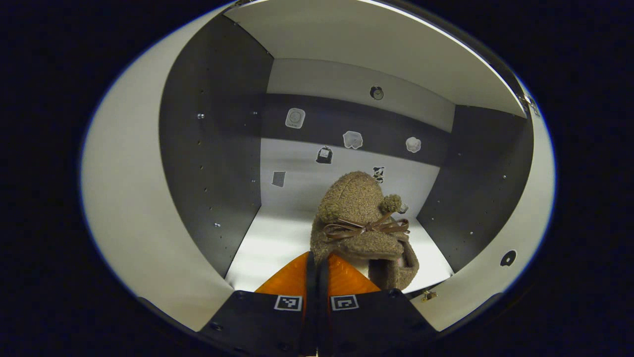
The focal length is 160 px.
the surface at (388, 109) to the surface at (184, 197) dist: 42 cm
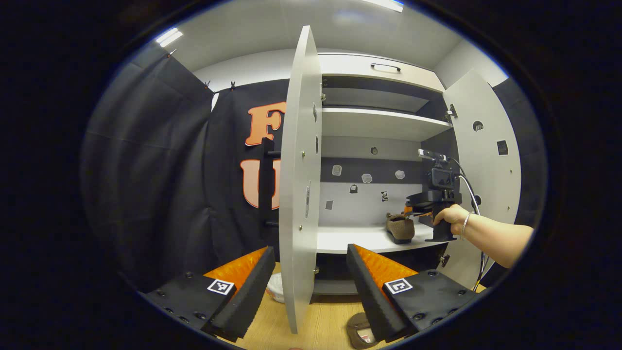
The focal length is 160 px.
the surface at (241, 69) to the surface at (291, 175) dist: 152 cm
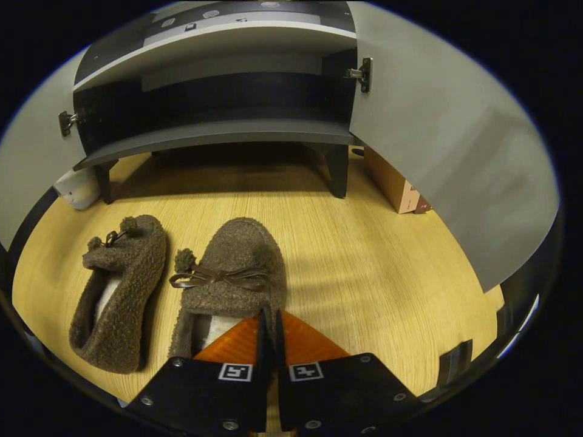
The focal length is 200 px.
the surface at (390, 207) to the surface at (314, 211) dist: 16 cm
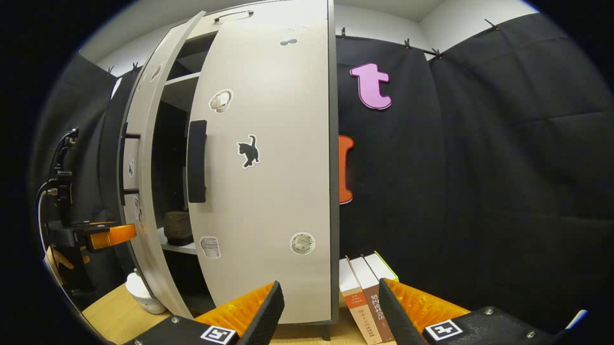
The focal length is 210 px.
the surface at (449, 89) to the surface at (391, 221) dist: 86 cm
